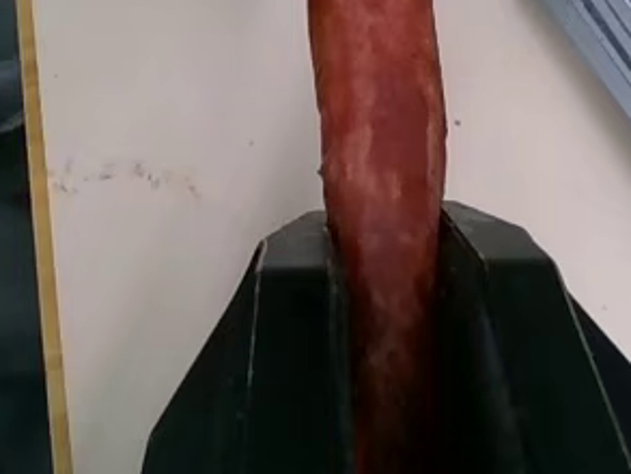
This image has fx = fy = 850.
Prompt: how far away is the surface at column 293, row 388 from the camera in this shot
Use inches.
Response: 2.6 in

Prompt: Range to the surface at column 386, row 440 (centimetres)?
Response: 8.1 cm

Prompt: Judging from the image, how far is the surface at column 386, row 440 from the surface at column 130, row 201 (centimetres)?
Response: 18.0 cm

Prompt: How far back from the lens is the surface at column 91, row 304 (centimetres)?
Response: 23.4 cm

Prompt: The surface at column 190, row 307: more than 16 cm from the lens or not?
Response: yes

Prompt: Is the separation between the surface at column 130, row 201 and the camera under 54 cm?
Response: yes

